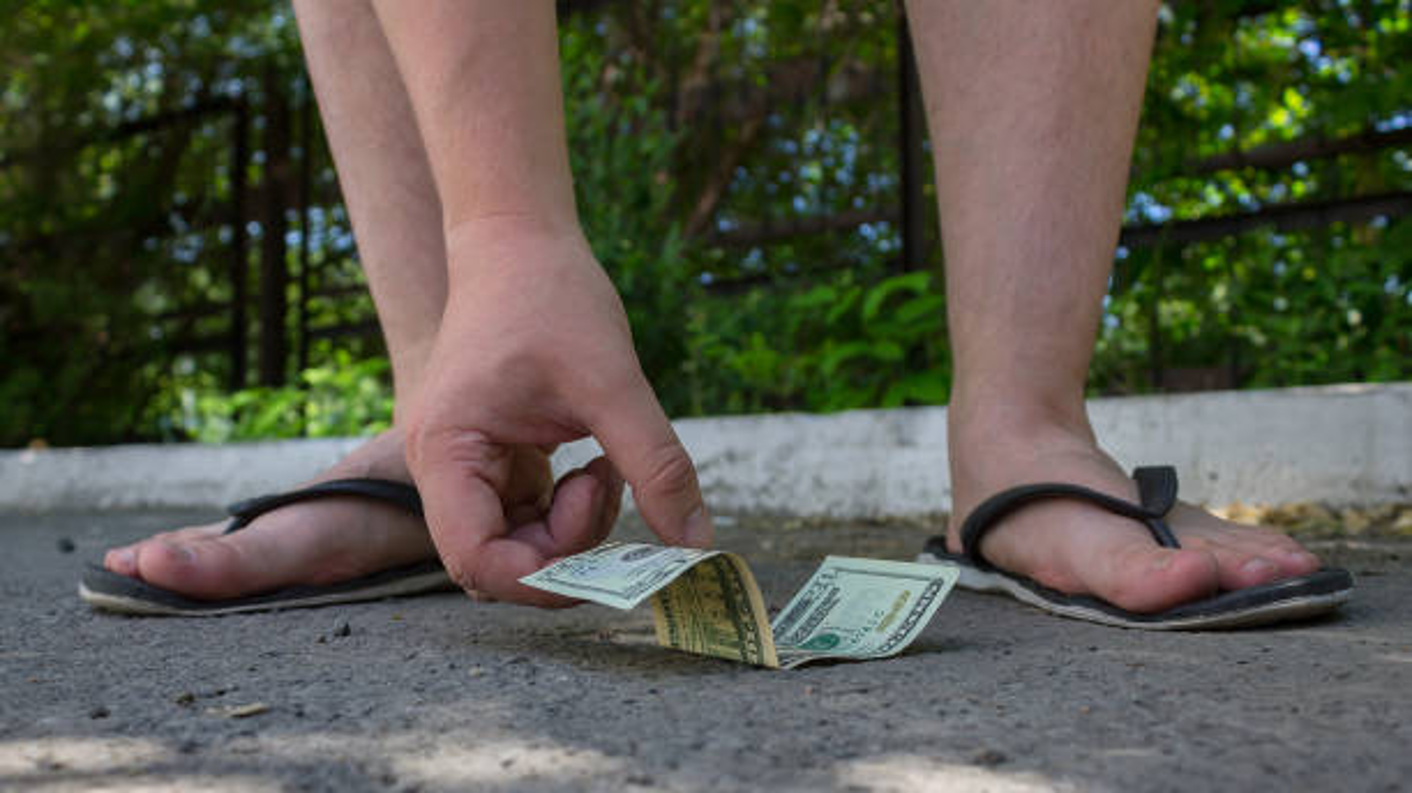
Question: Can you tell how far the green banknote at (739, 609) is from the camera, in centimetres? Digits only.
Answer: 61.0

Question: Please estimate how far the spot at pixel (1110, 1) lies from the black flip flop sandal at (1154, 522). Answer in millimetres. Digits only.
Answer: 232

